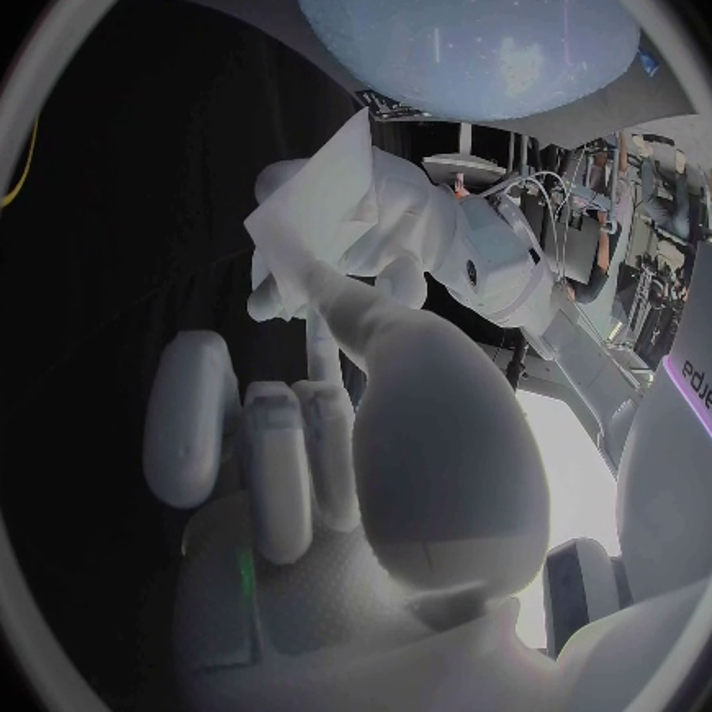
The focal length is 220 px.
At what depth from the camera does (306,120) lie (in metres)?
0.652

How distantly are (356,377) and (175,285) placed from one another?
4.577 feet

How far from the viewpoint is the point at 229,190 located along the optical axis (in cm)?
48.3

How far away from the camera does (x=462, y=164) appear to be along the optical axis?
112.9 centimetres

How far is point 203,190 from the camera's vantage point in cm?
41.5

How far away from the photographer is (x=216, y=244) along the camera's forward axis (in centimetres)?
49.6

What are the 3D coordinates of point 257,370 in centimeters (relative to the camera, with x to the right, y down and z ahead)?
(-34.9, 4.1, 73.4)

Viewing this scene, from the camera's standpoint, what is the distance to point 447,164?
1176mm

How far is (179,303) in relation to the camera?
0.432m

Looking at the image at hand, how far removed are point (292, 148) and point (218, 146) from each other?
0.307 meters

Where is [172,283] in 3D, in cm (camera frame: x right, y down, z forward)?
(-43.5, -13.8, 40.5)

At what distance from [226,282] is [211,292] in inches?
2.11

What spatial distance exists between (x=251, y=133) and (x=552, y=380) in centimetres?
343.6

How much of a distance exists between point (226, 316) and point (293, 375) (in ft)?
1.342

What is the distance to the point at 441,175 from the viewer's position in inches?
59.76

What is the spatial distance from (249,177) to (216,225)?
6.30 inches

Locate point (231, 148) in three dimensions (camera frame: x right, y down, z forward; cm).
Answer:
(-34.2, -45.3, 44.2)

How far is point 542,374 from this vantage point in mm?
2259
